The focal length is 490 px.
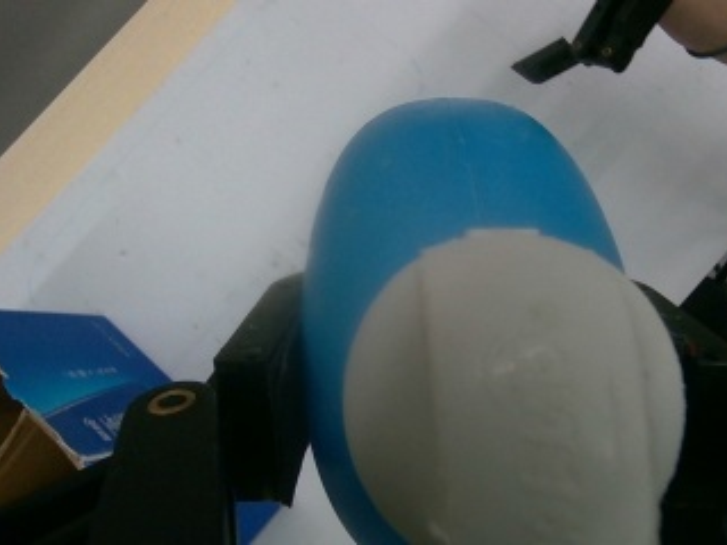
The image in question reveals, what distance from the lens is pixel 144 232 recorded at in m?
0.490

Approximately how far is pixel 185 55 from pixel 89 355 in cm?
29.6

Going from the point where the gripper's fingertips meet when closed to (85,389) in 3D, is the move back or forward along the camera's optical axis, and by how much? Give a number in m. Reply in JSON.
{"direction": "forward", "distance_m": 0.257}

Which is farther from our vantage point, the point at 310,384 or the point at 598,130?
the point at 598,130

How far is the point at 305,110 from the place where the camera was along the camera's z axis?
0.477 m

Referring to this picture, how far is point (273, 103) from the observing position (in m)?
0.482

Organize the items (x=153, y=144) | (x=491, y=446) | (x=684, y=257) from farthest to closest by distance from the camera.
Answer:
(x=153, y=144) → (x=684, y=257) → (x=491, y=446)

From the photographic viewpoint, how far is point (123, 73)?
20.11 inches

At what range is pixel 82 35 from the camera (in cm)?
124.8

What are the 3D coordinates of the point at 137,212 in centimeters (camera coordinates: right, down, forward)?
(-21.5, -5.8, 49.3)

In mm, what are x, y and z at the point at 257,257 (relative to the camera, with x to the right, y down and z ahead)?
(-97, -14, 471)

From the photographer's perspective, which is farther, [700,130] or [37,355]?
[700,130]

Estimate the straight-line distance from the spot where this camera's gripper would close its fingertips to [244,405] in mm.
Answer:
55

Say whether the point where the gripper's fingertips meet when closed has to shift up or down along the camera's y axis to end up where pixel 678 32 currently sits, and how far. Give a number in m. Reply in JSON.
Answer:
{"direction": "up", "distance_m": 0.163}

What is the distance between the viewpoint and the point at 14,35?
4.182ft

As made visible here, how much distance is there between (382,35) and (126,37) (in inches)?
10.19

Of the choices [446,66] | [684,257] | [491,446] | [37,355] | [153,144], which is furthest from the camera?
[153,144]

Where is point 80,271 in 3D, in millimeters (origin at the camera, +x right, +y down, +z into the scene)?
(-270, -1, 496)

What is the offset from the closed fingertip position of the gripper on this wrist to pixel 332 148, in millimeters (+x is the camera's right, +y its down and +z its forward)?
(-48, -124, 358)

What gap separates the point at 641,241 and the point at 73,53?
135.4 cm

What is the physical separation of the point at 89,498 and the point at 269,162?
43.4cm

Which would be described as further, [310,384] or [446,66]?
[446,66]

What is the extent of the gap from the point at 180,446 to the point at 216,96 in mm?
484

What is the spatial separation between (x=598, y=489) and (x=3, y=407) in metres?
0.524

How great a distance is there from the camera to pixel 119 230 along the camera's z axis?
494 mm

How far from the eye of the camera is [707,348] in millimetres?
72

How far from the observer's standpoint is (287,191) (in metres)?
0.473
